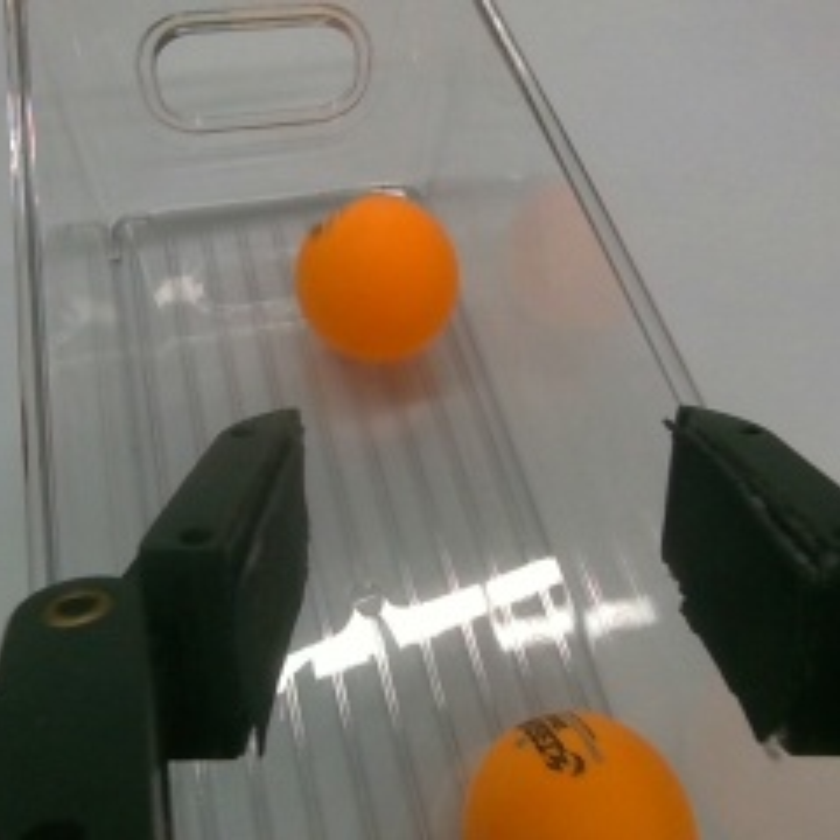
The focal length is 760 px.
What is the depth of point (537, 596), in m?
0.179
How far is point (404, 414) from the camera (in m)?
0.198
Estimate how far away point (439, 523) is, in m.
0.185
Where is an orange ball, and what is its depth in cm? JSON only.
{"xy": [379, 267], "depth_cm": 17.0}
